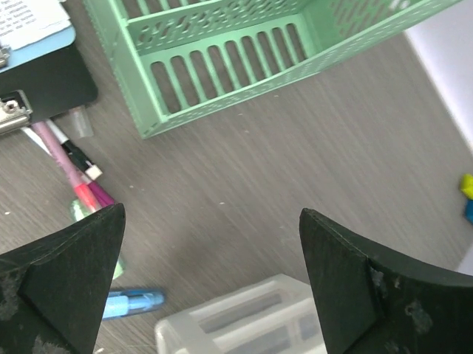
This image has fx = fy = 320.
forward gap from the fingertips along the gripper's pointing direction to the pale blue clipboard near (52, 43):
19.1 cm.
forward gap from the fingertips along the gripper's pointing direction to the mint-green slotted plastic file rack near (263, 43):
29.9 cm.
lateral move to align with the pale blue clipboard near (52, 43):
14.4 cm to the left.
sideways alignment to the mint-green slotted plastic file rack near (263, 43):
6.1 cm to the right.
